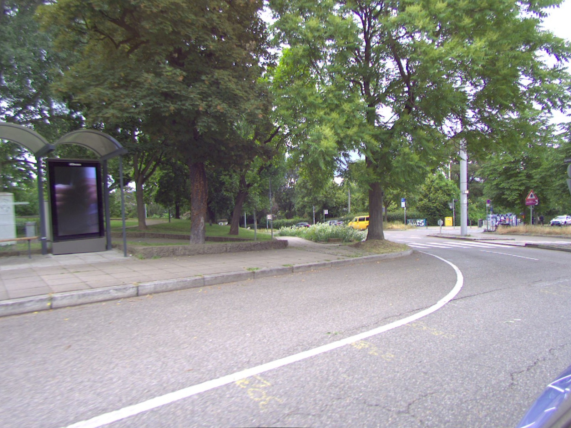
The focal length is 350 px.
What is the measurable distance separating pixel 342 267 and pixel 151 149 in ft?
43.4

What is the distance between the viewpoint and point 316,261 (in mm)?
8660

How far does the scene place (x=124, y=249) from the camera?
9343 mm

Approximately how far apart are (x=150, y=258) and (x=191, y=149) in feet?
10.4

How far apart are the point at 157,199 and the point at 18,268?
17.7 m

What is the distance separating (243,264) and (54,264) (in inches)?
153

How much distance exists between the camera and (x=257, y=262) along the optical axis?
26.8ft

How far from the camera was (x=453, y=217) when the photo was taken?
169ft

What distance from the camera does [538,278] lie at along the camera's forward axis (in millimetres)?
7869

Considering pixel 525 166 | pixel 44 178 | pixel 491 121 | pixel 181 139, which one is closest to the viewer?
pixel 44 178

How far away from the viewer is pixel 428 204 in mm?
52171

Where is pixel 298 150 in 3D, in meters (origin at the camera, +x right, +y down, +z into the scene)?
(0.37, -1.67, 9.72)

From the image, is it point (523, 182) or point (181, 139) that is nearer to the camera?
point (181, 139)

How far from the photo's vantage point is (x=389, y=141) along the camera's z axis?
11.0 meters

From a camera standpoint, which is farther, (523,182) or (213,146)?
(523,182)

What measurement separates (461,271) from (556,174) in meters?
22.0

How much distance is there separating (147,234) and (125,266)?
39.2 ft

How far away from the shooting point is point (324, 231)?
21899 millimetres

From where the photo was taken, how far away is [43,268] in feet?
21.9

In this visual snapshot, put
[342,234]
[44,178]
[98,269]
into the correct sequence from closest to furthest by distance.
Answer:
[98,269], [44,178], [342,234]

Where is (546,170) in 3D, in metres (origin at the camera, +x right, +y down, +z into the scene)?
(18.35, -2.95, 25.50)

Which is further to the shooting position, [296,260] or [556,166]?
[556,166]

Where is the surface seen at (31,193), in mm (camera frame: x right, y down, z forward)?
(-6126, -489, 8371)
